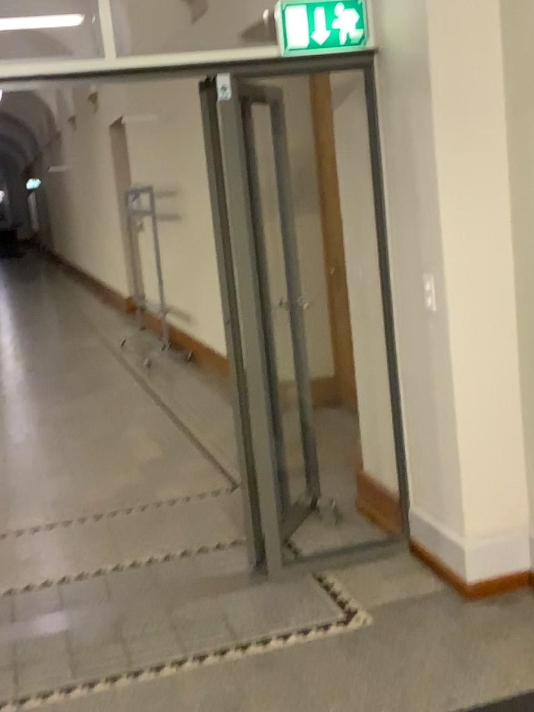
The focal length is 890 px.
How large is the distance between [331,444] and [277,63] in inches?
90.4

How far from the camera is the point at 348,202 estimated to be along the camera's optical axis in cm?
402

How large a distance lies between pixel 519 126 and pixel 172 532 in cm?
249

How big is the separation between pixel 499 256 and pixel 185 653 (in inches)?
73.2

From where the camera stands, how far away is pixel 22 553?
169 inches

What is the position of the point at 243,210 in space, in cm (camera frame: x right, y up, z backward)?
(-10, 60, -365)

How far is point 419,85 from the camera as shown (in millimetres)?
3277

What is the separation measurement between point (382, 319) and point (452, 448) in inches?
28.6

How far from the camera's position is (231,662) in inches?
125

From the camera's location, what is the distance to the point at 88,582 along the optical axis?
392 cm

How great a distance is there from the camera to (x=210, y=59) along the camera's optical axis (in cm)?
336

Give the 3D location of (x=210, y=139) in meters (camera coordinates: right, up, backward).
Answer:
(-0.23, 0.88, -3.53)

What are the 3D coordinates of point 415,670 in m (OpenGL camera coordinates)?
(0.49, -1.04, -3.05)

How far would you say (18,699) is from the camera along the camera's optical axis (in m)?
3.07

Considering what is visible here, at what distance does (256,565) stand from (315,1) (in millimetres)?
2444

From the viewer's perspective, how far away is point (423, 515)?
389 centimetres

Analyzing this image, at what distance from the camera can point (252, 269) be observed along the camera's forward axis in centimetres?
380
